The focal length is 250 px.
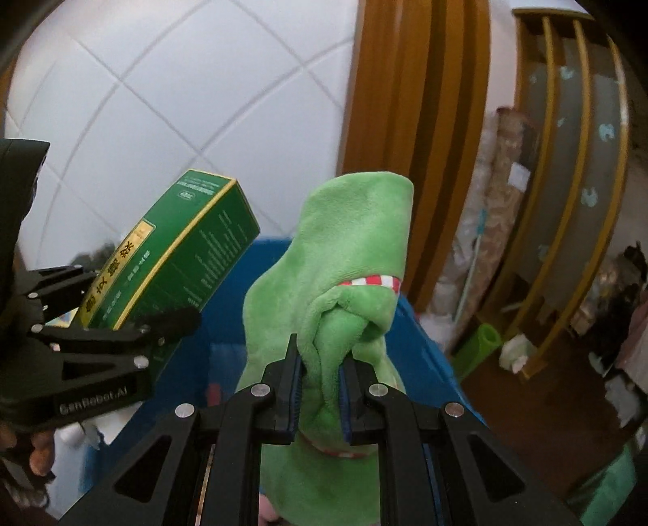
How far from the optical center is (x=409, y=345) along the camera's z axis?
0.320 meters

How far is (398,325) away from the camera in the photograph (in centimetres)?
35.1

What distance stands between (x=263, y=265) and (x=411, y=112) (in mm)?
585

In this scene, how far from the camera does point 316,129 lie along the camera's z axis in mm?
673

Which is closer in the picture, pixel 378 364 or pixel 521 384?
pixel 378 364

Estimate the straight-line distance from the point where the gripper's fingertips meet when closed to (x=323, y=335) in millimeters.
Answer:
36

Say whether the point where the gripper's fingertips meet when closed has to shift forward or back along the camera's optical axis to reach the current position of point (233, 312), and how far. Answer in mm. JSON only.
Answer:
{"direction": "forward", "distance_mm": 419}

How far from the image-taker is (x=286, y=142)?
676mm

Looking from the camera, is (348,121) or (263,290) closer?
(263,290)

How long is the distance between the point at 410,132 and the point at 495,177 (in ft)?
1.543

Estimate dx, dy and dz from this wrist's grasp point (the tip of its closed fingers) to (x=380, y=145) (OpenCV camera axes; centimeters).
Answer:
(17.3, -40.7, 50.3)

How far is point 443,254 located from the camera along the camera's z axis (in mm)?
877

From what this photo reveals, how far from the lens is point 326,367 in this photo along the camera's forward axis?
9.5 centimetres

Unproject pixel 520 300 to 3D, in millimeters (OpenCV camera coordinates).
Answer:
(1095, 138, 1037)

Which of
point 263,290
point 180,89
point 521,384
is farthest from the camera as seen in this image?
point 521,384

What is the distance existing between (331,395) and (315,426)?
0.022 metres

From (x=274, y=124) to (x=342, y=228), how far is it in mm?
691

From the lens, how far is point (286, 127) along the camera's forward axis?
2.133ft

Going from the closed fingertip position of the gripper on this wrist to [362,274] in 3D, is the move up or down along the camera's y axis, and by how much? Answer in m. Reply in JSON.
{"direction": "up", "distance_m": 0.037}

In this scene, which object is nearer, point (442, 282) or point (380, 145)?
point (380, 145)

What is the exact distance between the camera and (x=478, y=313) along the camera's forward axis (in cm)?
112.7

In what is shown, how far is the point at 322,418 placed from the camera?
101 mm

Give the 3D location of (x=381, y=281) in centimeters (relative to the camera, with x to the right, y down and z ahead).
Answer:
(2.4, 0.2, 9.6)

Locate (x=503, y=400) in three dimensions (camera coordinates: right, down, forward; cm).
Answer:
(86.1, 58.8, 82.2)

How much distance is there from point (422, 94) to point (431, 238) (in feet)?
1.670

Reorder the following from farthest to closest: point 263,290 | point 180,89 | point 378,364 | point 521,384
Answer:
point 521,384, point 180,89, point 263,290, point 378,364

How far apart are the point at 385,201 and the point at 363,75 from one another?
0.668 m
